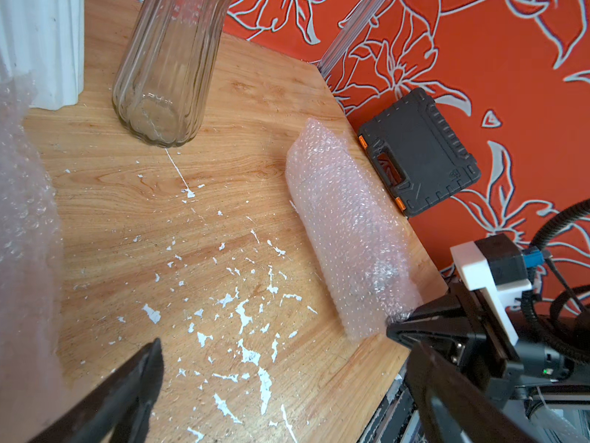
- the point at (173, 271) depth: 26.1 centimetres
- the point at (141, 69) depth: 24.4 centimetres
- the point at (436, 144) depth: 62.3 centimetres
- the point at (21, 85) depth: 21.6 centimetres
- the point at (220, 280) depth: 28.8 centimetres
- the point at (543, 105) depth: 53.0 centimetres
